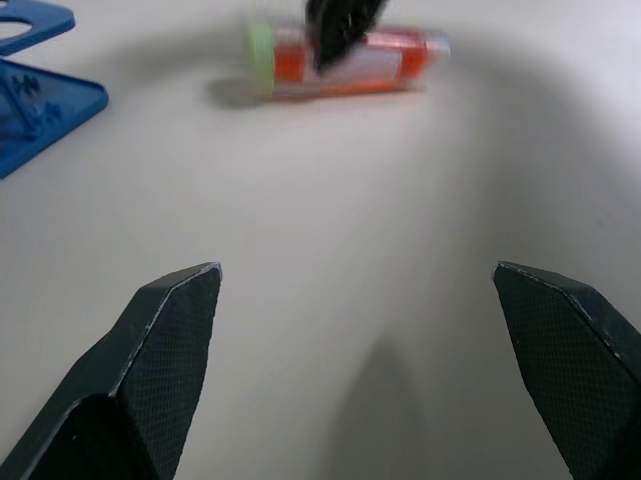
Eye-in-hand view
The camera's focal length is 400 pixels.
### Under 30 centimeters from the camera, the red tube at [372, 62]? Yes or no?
Yes

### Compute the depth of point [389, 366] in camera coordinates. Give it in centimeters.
11.8

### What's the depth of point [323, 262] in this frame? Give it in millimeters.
143

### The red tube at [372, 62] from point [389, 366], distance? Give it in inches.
6.9

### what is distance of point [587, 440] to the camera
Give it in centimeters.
6.6

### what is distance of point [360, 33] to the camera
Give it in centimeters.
20.0

